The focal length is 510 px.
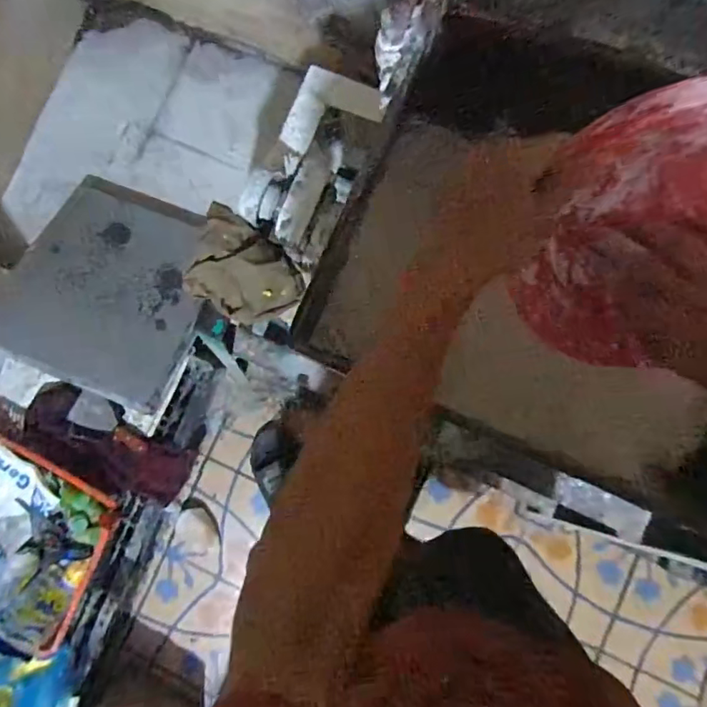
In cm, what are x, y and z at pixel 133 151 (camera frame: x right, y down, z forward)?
(-61.0, -55.9, 128.2)

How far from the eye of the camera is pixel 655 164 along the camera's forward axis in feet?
1.190

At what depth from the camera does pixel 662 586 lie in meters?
1.319

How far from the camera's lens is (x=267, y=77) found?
1289 mm

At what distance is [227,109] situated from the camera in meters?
1.290

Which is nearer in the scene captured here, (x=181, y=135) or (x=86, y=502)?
(x=86, y=502)

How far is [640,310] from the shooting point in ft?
1.401

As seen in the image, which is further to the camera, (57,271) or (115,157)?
(115,157)

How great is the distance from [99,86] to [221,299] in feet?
3.420

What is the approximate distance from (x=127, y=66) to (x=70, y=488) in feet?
3.638

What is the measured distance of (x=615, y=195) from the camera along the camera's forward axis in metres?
0.379

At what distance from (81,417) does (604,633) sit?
4.164 feet

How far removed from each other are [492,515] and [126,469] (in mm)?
868

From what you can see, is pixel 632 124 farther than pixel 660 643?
No

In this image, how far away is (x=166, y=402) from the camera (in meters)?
1.126

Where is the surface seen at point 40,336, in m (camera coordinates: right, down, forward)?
(-0.735, -0.042, 1.110)

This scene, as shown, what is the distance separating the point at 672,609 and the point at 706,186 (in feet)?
4.083

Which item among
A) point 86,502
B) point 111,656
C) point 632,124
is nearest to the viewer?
point 632,124

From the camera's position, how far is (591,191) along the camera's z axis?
0.382 m

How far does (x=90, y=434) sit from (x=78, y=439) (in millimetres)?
32

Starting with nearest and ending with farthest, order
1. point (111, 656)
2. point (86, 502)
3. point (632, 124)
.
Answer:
point (632, 124) → point (86, 502) → point (111, 656)

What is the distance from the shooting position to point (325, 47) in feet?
3.538

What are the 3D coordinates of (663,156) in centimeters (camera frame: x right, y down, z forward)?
(20.6, -13.6, 36.1)
